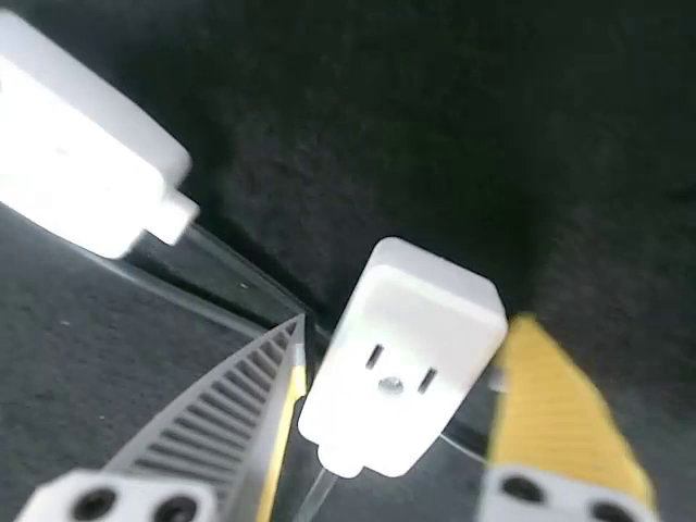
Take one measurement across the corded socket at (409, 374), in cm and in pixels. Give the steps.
True span ≈ 3.0 cm
Edge pixels: (333, 339), (462, 400)
Span in the image = √((462 − 333)² + (400 − 339)²) = 143 px
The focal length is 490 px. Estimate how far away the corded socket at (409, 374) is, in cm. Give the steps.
Depth = focal length × true span ÷ span in the image = 490 × 3.0 ÷ 143 = 10.3 cm
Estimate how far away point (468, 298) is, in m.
0.097
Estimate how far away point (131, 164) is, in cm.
10.1
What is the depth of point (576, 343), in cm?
12.2
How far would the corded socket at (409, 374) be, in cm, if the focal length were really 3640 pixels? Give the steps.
Depth = focal length × true span ÷ span in the image = 3640 × 3.0 ÷ 143 = 76.4 cm
